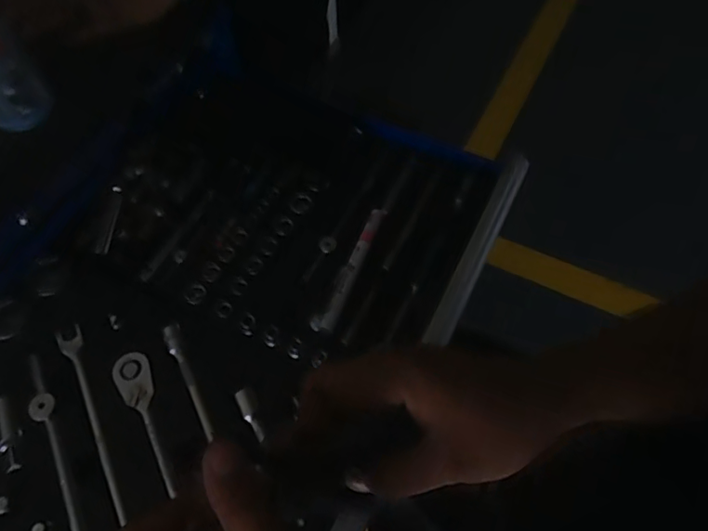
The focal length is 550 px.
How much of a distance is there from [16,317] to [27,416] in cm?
9.9

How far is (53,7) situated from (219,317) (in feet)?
1.210

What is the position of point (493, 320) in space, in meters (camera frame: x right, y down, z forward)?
(0.176, 0.070, 0.700)

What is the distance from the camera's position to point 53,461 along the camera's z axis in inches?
18.05

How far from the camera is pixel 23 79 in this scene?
20.17 inches

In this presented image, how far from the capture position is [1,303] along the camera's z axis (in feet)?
1.713

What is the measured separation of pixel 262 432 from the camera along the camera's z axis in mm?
473

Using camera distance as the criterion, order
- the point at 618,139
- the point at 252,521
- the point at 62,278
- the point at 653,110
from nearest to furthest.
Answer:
the point at 252,521
the point at 62,278
the point at 653,110
the point at 618,139

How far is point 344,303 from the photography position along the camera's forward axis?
1.684 feet

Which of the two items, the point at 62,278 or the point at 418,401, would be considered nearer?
the point at 418,401

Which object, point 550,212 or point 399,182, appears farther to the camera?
point 550,212

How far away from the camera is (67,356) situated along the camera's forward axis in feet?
1.666

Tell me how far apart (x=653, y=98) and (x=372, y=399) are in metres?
1.034

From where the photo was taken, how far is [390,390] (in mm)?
274

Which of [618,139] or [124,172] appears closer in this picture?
[124,172]

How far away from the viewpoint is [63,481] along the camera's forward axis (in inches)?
17.74

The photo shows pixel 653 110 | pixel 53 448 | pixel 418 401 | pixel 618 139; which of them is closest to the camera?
pixel 418 401

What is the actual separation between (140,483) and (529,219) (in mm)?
1012

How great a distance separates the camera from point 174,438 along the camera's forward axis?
0.467m

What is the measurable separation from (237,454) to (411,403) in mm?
86

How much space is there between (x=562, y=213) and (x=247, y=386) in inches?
40.98

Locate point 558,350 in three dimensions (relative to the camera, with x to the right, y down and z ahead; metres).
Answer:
(0.259, 0.107, 0.701)

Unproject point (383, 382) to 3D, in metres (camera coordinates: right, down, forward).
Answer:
(0.014, 0.058, 0.274)
